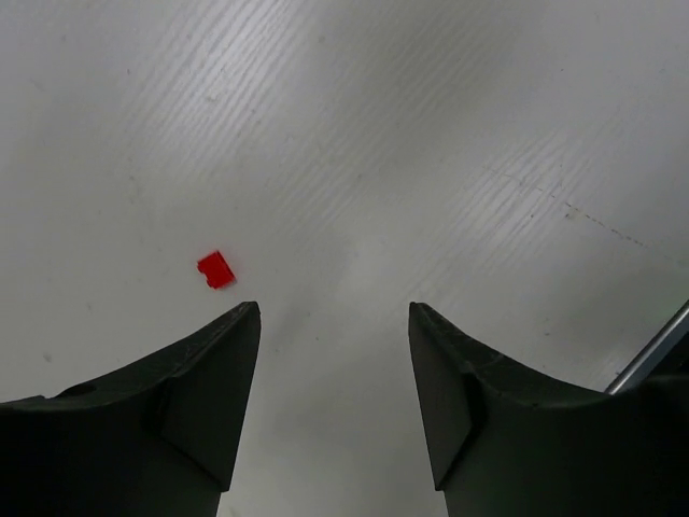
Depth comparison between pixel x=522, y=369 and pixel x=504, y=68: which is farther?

pixel x=504, y=68

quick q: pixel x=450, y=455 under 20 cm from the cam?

yes

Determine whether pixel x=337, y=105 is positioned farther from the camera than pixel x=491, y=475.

yes

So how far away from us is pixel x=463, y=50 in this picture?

19.2 cm

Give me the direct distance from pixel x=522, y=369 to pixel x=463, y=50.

16.2 cm

